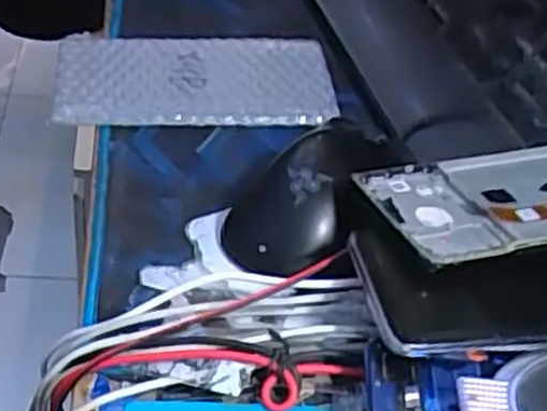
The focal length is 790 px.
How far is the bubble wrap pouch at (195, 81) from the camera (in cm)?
50.0
